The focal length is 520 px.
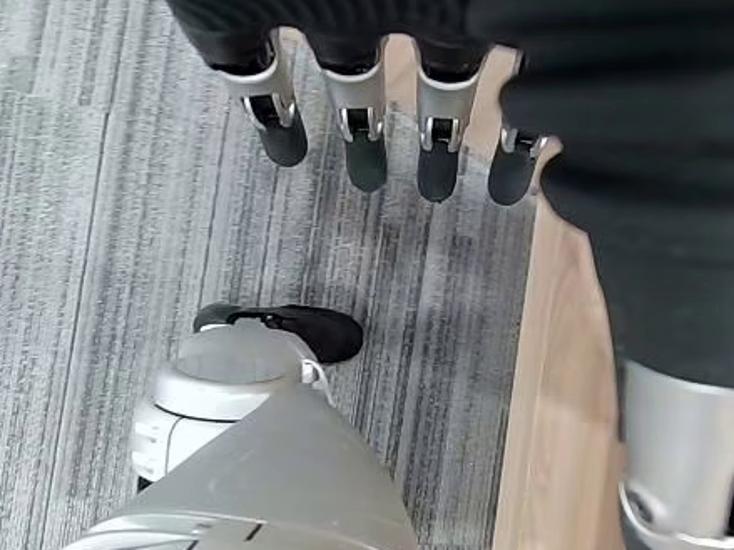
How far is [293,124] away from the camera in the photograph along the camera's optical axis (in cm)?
17.0

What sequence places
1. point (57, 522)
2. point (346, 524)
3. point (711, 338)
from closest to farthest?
point (711, 338), point (346, 524), point (57, 522)

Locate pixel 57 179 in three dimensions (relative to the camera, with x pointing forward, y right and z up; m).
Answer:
(0.574, -0.316, 0.096)

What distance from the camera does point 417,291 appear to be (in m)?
0.64

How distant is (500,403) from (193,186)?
45.1 centimetres

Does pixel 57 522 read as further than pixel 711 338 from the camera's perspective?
Yes

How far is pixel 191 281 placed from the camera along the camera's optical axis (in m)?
0.59

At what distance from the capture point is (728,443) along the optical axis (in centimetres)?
6.3

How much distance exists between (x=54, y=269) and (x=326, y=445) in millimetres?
467

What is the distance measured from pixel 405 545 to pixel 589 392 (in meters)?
0.54

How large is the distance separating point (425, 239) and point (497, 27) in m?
0.59

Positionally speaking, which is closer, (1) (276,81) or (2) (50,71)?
(1) (276,81)

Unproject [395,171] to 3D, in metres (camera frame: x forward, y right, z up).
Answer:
(0.646, 0.036, 0.125)

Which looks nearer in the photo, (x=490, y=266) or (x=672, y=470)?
(x=672, y=470)

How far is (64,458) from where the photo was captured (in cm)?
55.7

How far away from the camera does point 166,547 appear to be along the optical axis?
0.416 feet

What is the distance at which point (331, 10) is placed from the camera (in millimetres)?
81

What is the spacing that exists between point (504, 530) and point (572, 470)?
114 millimetres

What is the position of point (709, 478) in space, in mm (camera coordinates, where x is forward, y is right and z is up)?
(67, 46, -28)

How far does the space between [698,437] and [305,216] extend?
574mm

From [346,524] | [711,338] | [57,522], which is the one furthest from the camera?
[57,522]

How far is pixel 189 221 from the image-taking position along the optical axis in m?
0.59

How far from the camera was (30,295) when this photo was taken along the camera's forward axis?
1.848 ft
